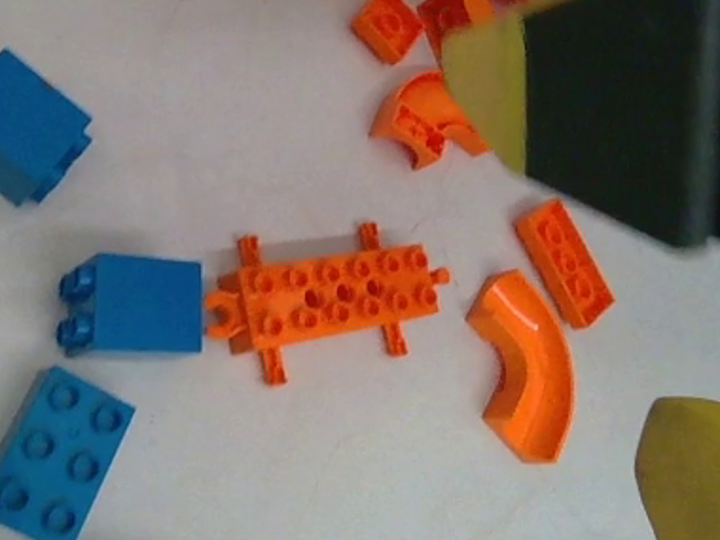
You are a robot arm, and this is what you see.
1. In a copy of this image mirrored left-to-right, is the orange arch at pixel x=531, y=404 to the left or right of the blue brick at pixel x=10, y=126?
left
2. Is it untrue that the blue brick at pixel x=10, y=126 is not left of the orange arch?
yes
